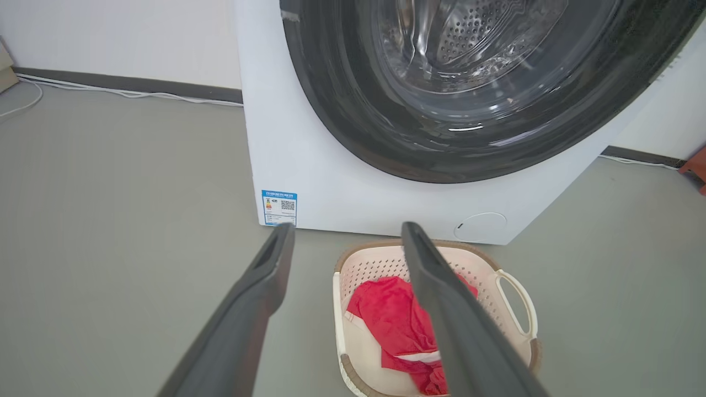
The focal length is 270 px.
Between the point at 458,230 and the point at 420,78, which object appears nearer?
the point at 420,78

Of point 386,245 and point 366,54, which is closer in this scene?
point 366,54

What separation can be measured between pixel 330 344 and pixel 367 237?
0.794 ft

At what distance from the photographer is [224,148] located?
0.793 m

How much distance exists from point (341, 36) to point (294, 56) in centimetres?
6.3

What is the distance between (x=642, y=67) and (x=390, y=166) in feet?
1.192

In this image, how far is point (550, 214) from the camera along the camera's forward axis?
2.602 ft

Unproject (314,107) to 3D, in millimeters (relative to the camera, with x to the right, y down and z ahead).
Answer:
(-50, -117, 379)

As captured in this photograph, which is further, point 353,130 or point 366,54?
point 353,130

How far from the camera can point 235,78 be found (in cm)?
96.7

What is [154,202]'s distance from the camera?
630mm

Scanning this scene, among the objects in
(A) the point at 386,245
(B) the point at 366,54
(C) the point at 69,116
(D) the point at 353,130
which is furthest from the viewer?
(C) the point at 69,116

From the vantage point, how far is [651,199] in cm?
92.3

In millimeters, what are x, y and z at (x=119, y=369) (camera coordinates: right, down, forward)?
(-361, 281, 401)

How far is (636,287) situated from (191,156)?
1.237 m

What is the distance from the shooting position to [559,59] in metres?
0.368

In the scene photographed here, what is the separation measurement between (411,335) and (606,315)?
0.500 meters

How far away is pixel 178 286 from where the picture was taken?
506 mm

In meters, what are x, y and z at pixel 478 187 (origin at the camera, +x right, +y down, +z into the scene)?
(0.247, -0.007, 0.517)

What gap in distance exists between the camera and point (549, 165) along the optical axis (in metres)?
0.480

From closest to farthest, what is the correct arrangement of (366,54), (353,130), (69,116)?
(366,54) → (353,130) → (69,116)

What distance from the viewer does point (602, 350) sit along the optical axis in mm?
526

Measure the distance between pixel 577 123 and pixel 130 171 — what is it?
0.962 m
